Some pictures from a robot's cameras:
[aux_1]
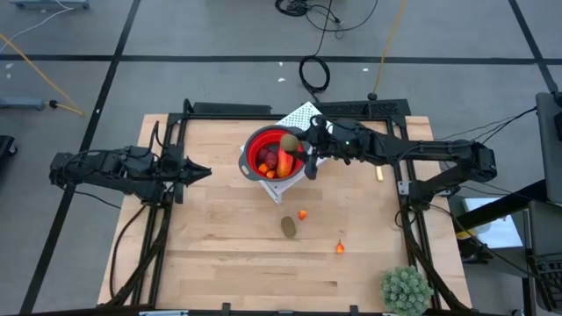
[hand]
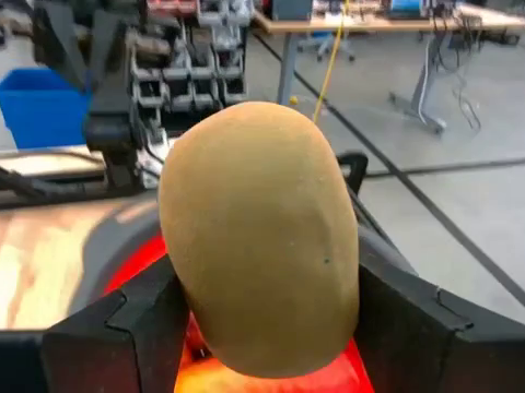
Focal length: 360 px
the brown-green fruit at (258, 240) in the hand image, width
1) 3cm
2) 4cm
2)
